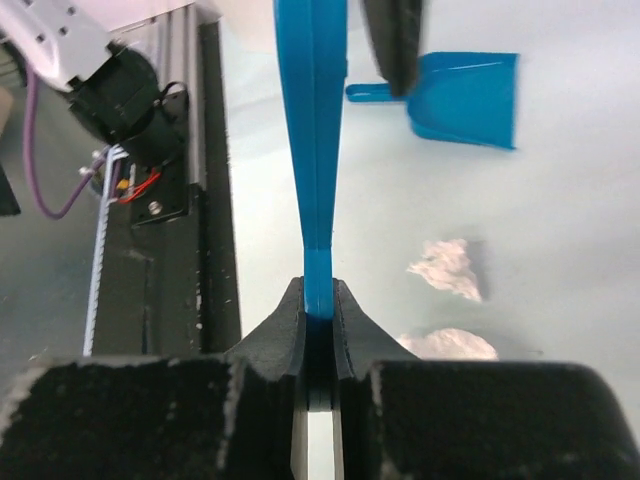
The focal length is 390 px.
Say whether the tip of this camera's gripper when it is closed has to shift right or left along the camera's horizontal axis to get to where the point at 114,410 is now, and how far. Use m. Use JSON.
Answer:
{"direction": "left", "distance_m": 0.016}

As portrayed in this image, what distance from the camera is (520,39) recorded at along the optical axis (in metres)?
0.457

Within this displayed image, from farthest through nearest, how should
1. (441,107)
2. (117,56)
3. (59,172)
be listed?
(59,172) > (441,107) > (117,56)

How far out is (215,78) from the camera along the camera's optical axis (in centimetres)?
55.5

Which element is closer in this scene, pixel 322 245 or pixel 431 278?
pixel 322 245

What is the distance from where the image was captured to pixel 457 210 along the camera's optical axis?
1.239 feet

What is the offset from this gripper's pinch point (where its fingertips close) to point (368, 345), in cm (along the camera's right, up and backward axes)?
(1.2, -0.6, 6.6)

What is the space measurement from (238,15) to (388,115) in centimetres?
26.0

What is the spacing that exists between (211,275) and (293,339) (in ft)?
1.114

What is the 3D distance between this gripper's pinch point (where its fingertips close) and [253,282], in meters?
0.254

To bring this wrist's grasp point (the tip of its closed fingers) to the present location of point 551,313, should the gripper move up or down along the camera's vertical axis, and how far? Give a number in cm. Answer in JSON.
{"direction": "down", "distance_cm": 4.6}

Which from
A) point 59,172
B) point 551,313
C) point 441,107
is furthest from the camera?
point 59,172

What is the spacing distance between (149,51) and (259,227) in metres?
0.396

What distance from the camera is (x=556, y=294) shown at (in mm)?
322

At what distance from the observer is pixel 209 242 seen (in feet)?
1.415

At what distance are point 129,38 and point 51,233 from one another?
0.363 metres

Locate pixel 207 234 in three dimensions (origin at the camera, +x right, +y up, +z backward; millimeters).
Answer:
(-125, 4, -436)

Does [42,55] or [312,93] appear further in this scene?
[42,55]

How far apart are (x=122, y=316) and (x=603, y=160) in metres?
0.499

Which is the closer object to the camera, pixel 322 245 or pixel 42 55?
pixel 322 245

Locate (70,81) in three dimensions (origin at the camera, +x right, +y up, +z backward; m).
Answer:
(-0.220, 0.137, -0.343)

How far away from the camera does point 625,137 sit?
1.218ft

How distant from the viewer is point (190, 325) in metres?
0.382

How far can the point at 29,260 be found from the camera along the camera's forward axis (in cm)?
46.9

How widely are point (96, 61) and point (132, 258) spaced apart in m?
0.199

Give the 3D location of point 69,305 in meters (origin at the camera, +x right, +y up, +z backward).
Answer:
(-0.273, -0.074, -0.424)

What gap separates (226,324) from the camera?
1.248 ft
